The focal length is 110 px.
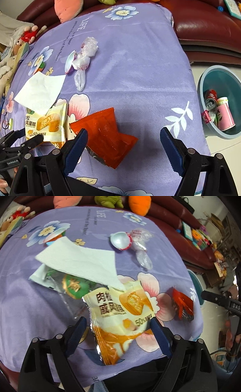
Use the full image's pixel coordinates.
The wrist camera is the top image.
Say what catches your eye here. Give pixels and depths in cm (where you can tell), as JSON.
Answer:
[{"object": "purple flowered tablecloth", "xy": [134, 61], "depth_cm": 23.6}, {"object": "red wrapper", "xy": [104, 135], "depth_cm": 15.9}, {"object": "teal bin", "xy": [239, 85]}]

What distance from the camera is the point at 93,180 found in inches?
6.35

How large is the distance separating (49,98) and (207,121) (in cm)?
40.9

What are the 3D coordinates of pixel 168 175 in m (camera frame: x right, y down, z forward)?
(0.080, 0.131, 0.138)

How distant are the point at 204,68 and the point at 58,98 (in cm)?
98.3

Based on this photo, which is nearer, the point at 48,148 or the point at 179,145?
the point at 179,145

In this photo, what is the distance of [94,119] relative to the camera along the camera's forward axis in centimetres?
17.7

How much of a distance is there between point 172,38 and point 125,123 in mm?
251

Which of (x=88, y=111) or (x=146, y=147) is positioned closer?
(x=146, y=147)

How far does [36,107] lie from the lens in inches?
8.37

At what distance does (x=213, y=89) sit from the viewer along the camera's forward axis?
32.5cm

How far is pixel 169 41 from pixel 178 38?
284 millimetres

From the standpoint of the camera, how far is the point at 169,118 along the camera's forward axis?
0.571ft

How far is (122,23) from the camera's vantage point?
0.313m

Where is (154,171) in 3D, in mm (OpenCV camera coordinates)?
(57, 123, 147)

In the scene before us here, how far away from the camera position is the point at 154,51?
0.769 ft

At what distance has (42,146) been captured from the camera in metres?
0.209

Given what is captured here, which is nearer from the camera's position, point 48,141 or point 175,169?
point 175,169
